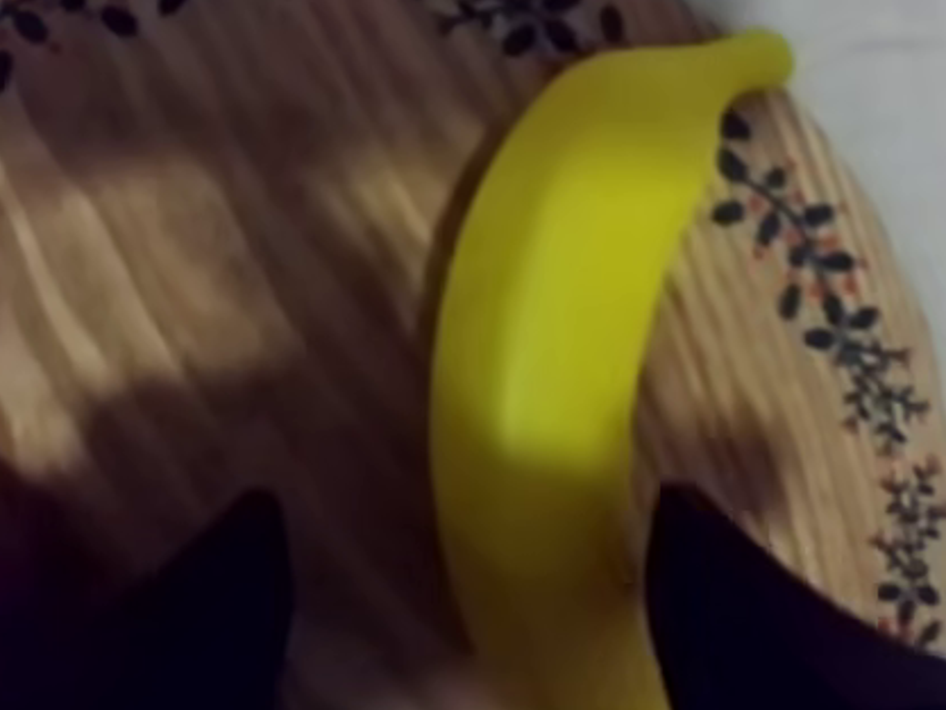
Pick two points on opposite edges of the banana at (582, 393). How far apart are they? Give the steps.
Physical size ≈ 11.1 cm
Endpoints: (536, 706), (633, 50)
Size in pixels = √((633 − 536)² + (706 − 50)²) = 663 px
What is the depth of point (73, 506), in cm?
14.0
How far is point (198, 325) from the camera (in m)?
0.144
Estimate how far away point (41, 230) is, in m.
0.133
